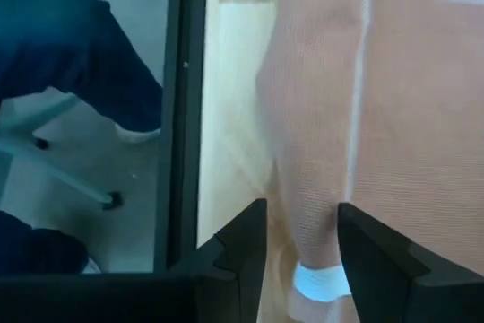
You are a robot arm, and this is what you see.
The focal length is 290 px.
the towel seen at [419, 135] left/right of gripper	right
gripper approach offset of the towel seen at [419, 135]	3.8cm
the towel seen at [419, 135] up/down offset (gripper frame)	up by 2.0cm
